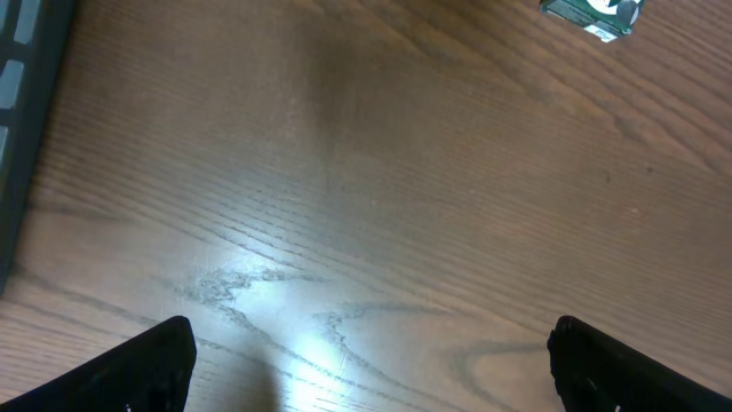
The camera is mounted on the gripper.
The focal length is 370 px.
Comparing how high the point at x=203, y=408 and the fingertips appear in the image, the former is lower.
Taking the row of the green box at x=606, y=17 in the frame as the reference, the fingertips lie below it.
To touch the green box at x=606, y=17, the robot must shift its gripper 16.7 cm to the right, 7.8 cm up and 22.0 cm forward.
